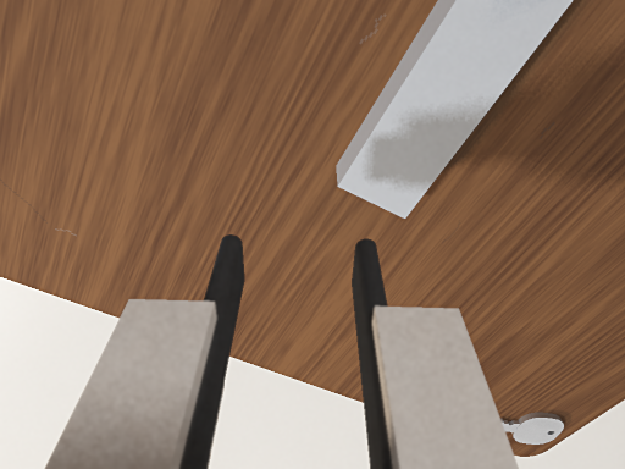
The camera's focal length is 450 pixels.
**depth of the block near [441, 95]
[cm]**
13.4

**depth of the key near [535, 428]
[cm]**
25.0

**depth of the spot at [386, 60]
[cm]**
14.3

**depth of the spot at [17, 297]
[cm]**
20.4

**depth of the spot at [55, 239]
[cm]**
18.5

